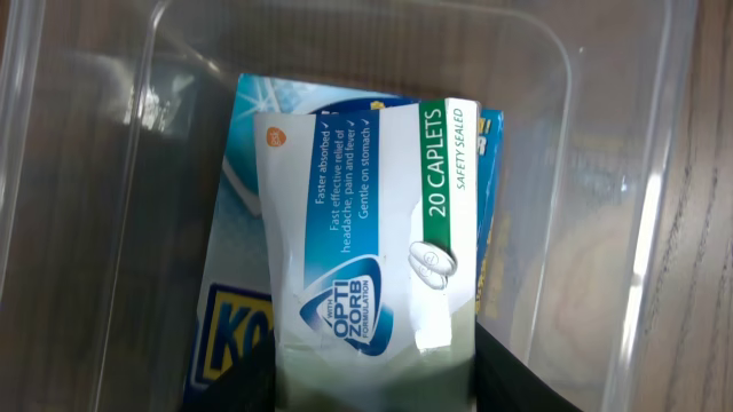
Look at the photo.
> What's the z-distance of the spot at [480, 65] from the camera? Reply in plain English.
From where the picture was taken, the spot at [480, 65] is about 17 centimeters away.
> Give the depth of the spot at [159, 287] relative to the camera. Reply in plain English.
The camera is separated from the spot at [159, 287] by 18 centimeters.
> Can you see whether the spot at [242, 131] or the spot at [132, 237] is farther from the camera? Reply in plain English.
Ranking the spot at [242, 131] and the spot at [132, 237] by depth, the farther comes out as the spot at [132, 237].
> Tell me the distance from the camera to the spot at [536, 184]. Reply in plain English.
From the look of it, the spot at [536, 184] is 16 centimeters from the camera.
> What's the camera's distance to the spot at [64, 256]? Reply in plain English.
The spot at [64, 256] is at a depth of 18 centimeters.
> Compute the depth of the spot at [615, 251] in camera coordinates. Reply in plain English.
From the look of it, the spot at [615, 251] is 16 centimeters from the camera.
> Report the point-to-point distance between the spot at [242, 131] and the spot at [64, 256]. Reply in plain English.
A straight line from the spot at [242, 131] to the spot at [64, 256] would be 12 centimeters long.
